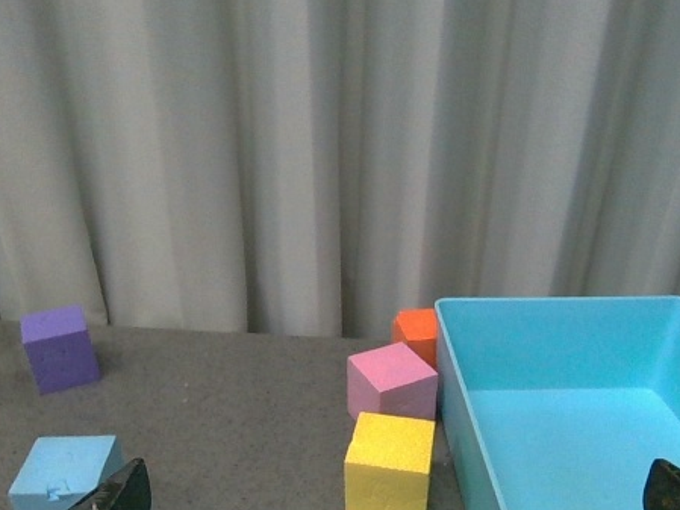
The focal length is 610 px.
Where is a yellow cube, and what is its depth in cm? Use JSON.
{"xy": [389, 450], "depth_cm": 42.9}
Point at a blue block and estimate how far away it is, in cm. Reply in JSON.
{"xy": [64, 468], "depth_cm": 41.9}
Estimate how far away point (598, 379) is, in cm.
59.4
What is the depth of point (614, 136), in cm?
62.4
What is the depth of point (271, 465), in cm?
50.8
